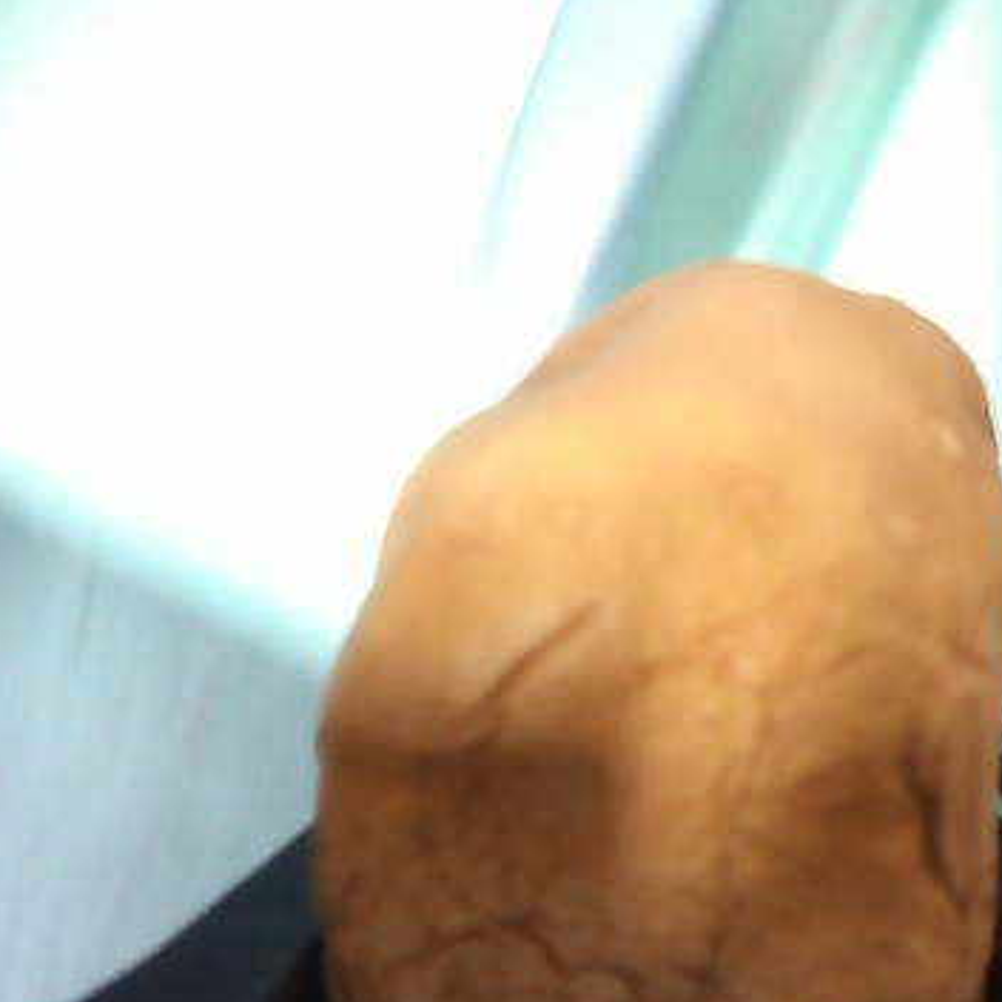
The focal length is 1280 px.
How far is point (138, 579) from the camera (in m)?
0.344
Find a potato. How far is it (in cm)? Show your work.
Pixel: (676, 752)
Edges: (323, 718), (1000, 718)
Size in pixels = 1000 - 323 = 677 px
Actual size ≈ 4.4 cm
Distance from the camera = focal length · actual size / size in pixels = 1280 · 4.4 / 677 = 8.3 cm
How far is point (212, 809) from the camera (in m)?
0.339
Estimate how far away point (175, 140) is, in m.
0.241
